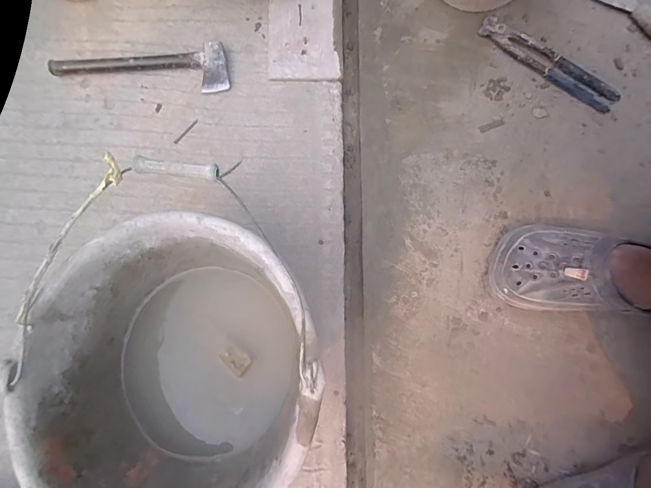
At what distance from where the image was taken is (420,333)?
480 mm

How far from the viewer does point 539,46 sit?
0.526 m

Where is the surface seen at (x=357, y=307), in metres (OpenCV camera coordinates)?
(0.049, 0.096, 0.531)

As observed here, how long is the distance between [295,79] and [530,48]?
0.364m

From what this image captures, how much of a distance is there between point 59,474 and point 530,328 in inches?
21.27

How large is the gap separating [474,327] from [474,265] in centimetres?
8.7

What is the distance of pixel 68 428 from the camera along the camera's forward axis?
0.328m

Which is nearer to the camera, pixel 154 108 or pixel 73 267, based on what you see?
pixel 73 267

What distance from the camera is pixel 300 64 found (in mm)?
562

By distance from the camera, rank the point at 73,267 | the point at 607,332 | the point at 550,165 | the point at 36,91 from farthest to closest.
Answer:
1. the point at 36,91
2. the point at 550,165
3. the point at 607,332
4. the point at 73,267

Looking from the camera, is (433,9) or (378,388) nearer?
(378,388)

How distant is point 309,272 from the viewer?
508mm

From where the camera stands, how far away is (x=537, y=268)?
442 millimetres

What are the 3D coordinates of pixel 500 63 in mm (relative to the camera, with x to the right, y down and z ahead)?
(272, -281, 541)

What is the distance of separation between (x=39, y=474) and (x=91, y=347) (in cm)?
11.5

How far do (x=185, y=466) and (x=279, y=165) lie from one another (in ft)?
1.333

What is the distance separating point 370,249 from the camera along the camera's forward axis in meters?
0.510

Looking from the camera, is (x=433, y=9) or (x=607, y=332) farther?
(x=433, y=9)

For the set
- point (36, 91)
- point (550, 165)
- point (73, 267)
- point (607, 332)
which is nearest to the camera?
point (73, 267)

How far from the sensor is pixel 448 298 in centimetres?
48.5

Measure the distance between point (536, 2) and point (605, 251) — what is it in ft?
1.366

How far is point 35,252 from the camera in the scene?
1.687 feet

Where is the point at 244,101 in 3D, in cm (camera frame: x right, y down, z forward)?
(-12.9, -22.8, 55.6)
